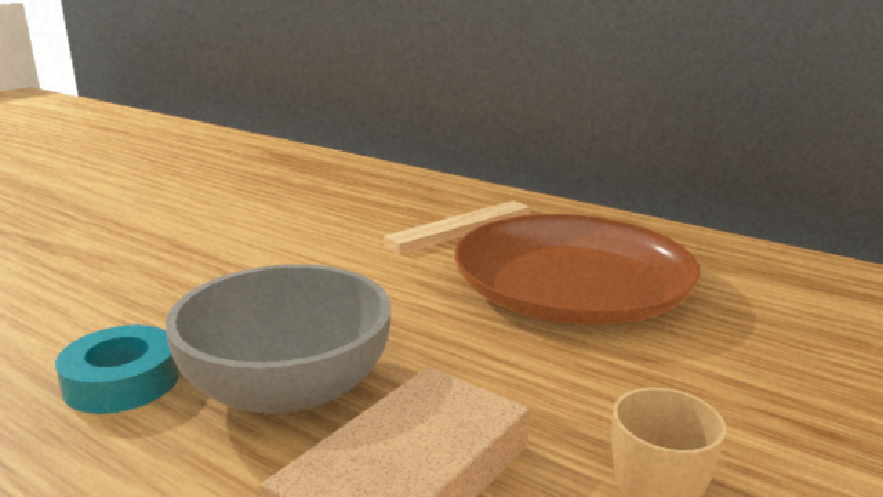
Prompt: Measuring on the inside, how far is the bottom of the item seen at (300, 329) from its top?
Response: about 44mm

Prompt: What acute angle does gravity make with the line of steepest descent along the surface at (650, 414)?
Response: about 6 deg

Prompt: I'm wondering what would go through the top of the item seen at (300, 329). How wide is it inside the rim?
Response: about 105mm

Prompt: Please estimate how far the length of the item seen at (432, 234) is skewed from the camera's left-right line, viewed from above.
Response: about 39 deg

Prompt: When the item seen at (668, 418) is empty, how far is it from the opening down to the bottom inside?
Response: about 30mm

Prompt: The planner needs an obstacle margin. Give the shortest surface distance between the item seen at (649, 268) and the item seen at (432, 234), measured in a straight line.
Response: about 34mm

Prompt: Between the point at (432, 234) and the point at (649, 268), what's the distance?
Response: about 168mm

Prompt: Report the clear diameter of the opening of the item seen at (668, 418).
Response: about 43mm

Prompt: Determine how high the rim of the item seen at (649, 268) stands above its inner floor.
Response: about 19mm

